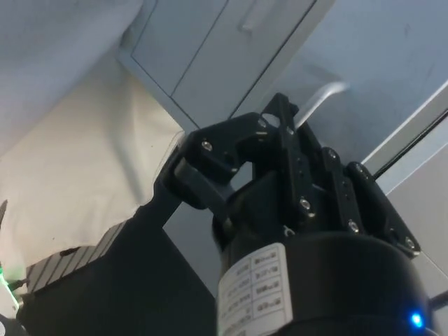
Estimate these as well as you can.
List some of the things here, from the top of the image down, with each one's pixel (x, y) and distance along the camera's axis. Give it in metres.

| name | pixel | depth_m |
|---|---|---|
| gray metal cabinet | [173, 33] | 0.481 |
| gray metal cabinet | [247, 35] | 0.431 |
| white cloth | [85, 169] | 0.709 |

